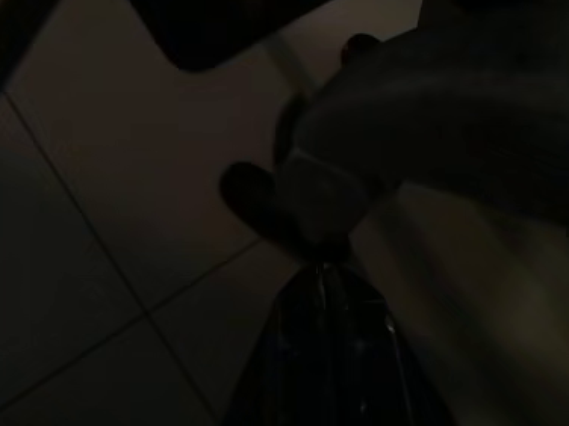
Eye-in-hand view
(1) Which is further into the scene, the surface at [24, 171] or the surface at [515, 328]?
Solution: the surface at [515, 328]
(2) Which is further into the scene, the surface at [270, 325] or the surface at [80, 366]?
Solution: the surface at [80, 366]
(3) If you stretched a string from the surface at [515, 328] straight to the surface at [99, 263], how long would it be?
Solution: roughly 23.8 in
(4) the depth at the surface at [179, 260]?
Solution: roughly 30.8 in
(5) Looking at this photo, what's the depth of the surface at [80, 370]?
Solution: roughly 29.0 in
(6) Depth estimate for the surface at [99, 263], please.
Solution: roughly 29.8 in
